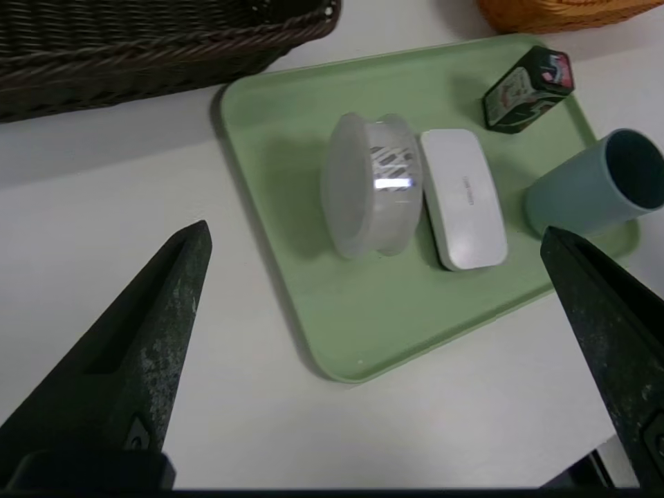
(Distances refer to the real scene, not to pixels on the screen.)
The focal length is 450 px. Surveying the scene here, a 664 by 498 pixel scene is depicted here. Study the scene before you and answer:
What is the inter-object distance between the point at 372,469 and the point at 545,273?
0.243 m

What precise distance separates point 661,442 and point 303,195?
1.048 feet

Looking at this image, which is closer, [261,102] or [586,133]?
[261,102]

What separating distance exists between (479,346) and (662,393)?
0.323 m

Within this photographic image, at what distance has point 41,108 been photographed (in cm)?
31.8

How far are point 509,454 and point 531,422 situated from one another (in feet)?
0.115

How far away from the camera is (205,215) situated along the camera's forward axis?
13.73 inches

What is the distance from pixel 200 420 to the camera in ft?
1.010

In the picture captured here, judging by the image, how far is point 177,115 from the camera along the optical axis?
0.365 metres

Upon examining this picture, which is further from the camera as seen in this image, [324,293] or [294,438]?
[324,293]

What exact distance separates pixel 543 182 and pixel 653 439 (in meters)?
0.372

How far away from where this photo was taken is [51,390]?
70mm

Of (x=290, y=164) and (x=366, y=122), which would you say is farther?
(x=290, y=164)

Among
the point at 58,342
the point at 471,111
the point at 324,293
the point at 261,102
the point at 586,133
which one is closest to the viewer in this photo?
the point at 58,342

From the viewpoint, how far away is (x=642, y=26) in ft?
1.917

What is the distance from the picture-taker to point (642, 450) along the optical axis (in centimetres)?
8.1

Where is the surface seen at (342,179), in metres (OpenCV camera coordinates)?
(0.008, -0.051, 0.326)

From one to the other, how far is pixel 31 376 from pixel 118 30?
10.63 inches

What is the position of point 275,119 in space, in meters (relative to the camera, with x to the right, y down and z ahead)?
(-0.048, -0.112, 0.386)

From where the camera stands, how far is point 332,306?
1.167ft

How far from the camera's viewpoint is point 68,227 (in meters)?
0.319

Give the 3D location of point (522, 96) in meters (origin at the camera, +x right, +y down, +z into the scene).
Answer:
(0.172, -0.137, 0.398)

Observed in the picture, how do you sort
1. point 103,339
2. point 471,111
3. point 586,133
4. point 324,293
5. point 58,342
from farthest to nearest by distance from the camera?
point 586,133
point 471,111
point 324,293
point 58,342
point 103,339
